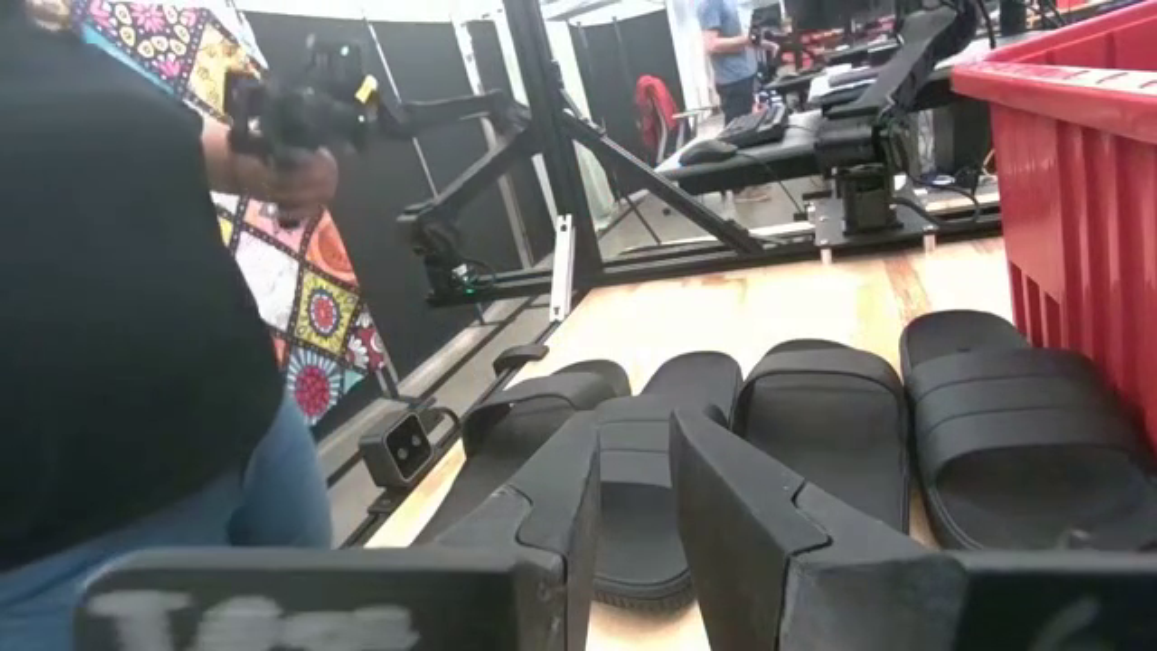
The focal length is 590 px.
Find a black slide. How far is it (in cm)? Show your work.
Position in the image: (821, 405)
Endpoints: (755, 369), (906, 454)
Span in pixels = sqrt((906 - 755)**2 + (454 - 369)**2) = 173 px
True span ~ 10.4 cm
Distance from the camera = focal length * true span / span in pixels = 590 * 10.4 / 173 = 35.5 cm
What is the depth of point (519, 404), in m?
0.407
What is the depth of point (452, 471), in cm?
46.7
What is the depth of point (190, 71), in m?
1.951
